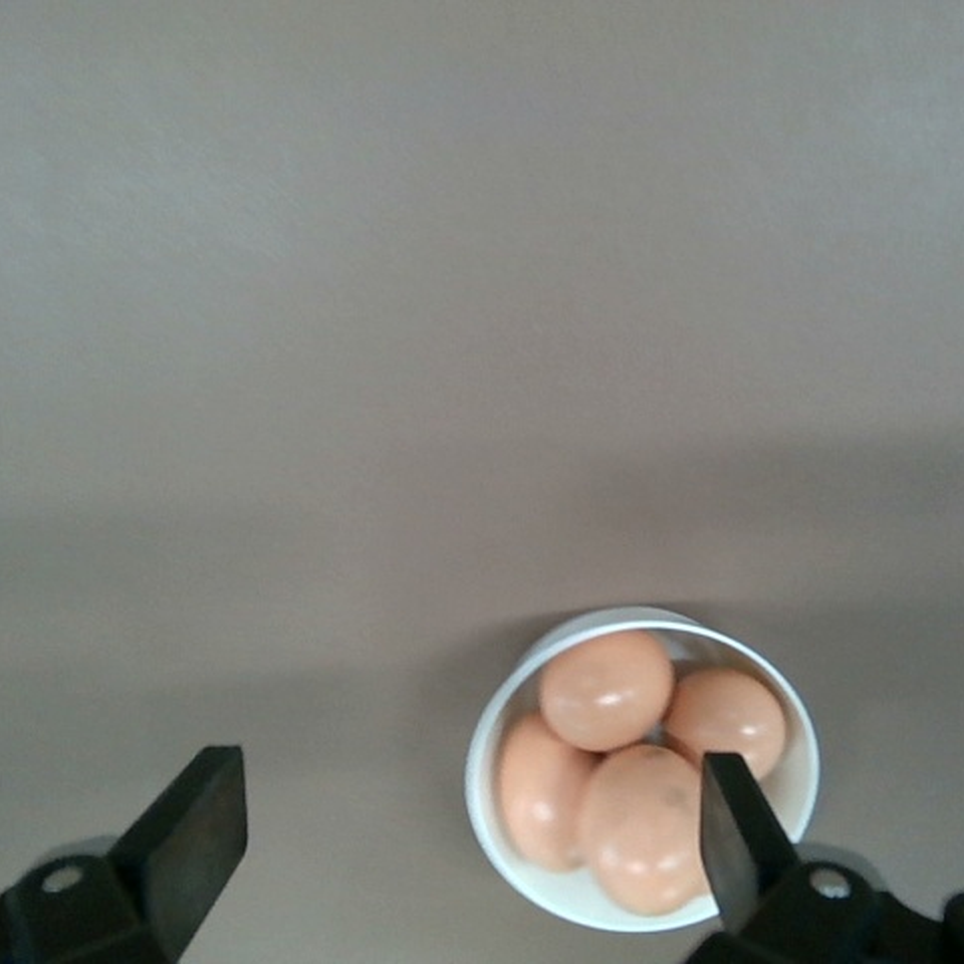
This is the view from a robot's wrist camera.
which way from the jaws is the egg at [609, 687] in the image, right or left?
right
What's the sideways direction that gets the gripper clear of the white bowl at [573, 894]?
left
Taking the egg as the starting point, is the white bowl at [573, 894] up or down in the frame?
down
Is a 4 centimeters forward movement of the gripper going to undershoot the egg with the fingertips? (yes/no)
yes
